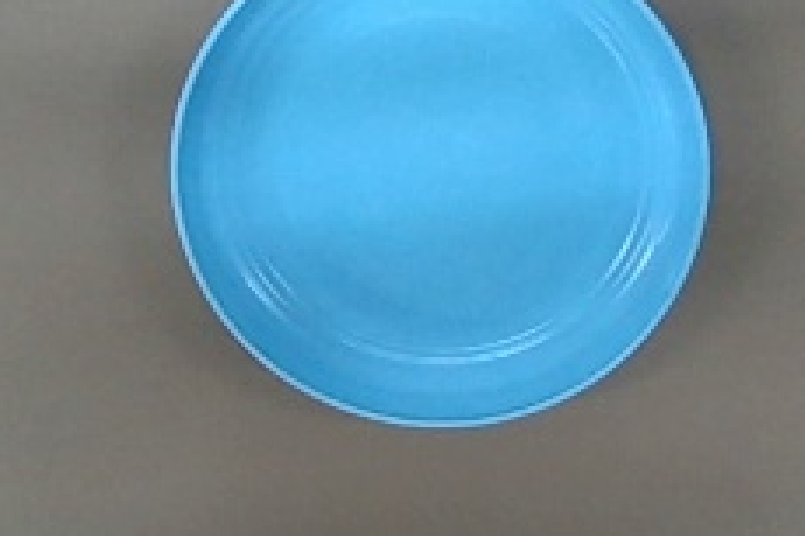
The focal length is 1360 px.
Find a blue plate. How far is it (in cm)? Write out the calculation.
Location: (439, 138)
Endpoints: (173, 169), (708, 169)
Size in pixels = 708 - 173 = 535 px
True size ≈ 19.6 cm
Distance = focal length × true size / size in pixels = 1360 × 19.6 / 535 = 49.8 cm
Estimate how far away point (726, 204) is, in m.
0.522
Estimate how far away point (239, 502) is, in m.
0.555
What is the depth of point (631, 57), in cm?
49.8
